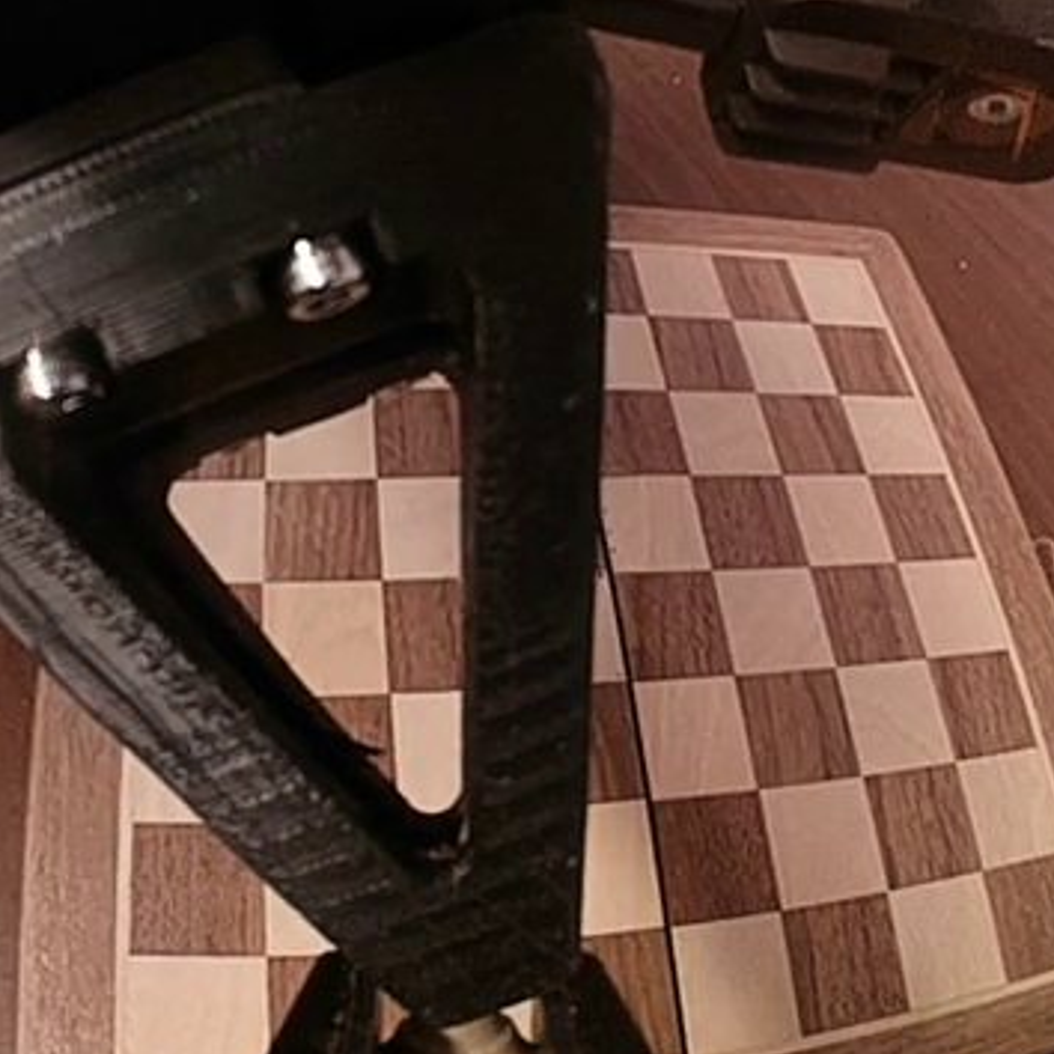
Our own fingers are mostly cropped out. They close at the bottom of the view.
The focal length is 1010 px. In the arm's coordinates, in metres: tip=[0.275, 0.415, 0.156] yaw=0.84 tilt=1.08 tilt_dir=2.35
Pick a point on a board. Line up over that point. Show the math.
Board: pixel (814, 739)
Going straight down, the gripper lands at: (456, 1003)
Gap right in the picture ≈ 0.103 m
Gap up in the picture ≈ 0.076 m
Picture right, in the arm's axes = (cos(yaw), sin(yaw)) = (cos(0.84), sin(0.84)) = (0.667, 0.745)
Picture up, in the arm's axes = (-sin(yaw), cos(yaw)) = (-0.745, 0.667)
Move = gap right × picture right + gap up × picture up = 0.103 × (0.667, 0.745) + 0.076 × (-0.745, 0.667) = (0.012, 0.127) m
New position = tip + move = (0.275, 0.415) + (0.012, 0.127) = (0.287, 0.542) m
Length of the move = √(0.012² + 0.127²) = 0.128 m
Lined up before the move (within 0.02 m)? 0.128 ≥ 0.02, so no
